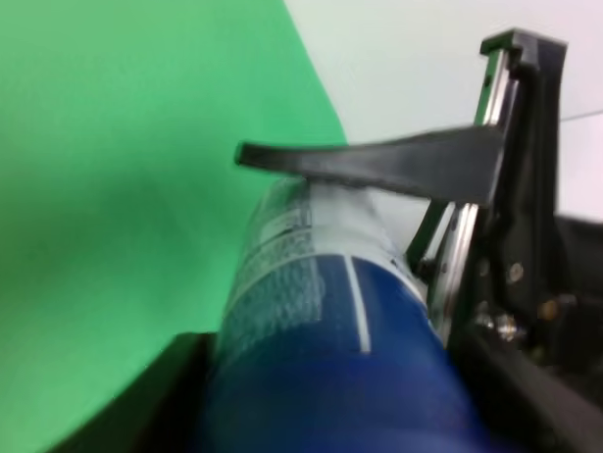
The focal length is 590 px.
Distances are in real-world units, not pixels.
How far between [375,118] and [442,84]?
76mm

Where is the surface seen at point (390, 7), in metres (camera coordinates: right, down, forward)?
(0.080, -0.197, 0.537)

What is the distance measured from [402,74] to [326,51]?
0.077 meters

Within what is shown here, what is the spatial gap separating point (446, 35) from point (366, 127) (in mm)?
124

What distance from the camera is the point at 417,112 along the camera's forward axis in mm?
599

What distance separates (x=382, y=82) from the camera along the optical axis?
586 millimetres

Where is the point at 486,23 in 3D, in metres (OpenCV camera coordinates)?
(0.163, -0.179, 0.529)

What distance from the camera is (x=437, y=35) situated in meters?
0.545

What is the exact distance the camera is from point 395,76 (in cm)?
58.0

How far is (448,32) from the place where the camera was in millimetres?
541

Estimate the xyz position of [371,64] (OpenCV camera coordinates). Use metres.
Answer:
(0.067, -0.157, 0.577)

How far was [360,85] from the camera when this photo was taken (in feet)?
1.948

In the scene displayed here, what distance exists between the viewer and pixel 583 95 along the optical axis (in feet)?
1.811

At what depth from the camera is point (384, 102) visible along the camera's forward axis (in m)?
0.600

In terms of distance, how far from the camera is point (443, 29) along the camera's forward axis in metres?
0.541
